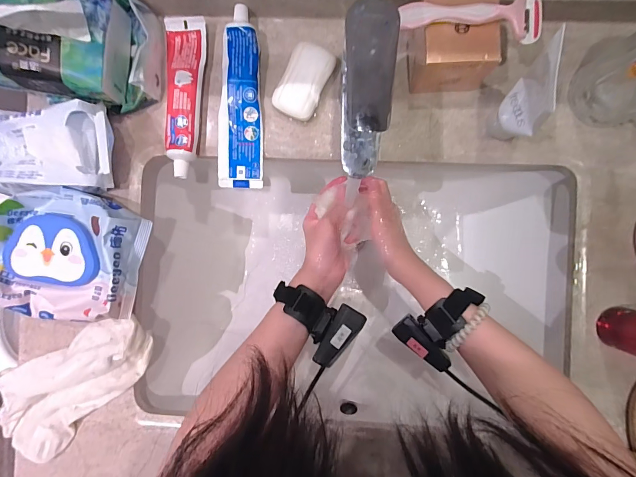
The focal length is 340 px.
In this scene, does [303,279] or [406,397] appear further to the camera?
[406,397]

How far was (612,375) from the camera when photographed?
0.382 meters

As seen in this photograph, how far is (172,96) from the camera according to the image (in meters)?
0.385

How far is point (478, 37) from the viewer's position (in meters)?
0.327

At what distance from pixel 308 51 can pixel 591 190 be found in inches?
13.92

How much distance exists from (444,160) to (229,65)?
0.868ft

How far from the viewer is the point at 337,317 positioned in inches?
14.65

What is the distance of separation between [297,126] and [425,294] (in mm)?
239

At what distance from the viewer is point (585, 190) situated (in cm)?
38.8

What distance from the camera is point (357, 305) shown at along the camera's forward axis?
54.8 cm

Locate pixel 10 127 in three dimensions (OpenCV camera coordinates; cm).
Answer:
(-32.6, -11.8, 36.3)

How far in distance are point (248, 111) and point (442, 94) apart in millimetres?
223

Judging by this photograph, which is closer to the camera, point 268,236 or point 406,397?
point 406,397

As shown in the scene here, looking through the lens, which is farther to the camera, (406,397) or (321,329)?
(406,397)

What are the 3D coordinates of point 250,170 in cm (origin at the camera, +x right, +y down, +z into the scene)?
(-8.0, -7.9, 40.1)

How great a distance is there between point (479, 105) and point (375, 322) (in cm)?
33.5

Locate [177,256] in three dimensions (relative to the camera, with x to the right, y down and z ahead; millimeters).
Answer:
(-202, 26, 493)

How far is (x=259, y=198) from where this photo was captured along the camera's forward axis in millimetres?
564

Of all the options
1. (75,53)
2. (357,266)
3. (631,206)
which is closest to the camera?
(75,53)

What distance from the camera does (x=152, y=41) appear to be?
1.266ft

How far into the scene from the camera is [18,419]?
0.408m

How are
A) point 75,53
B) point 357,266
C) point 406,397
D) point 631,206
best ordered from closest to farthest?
point 75,53
point 631,206
point 406,397
point 357,266

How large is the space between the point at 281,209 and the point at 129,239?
0.833ft
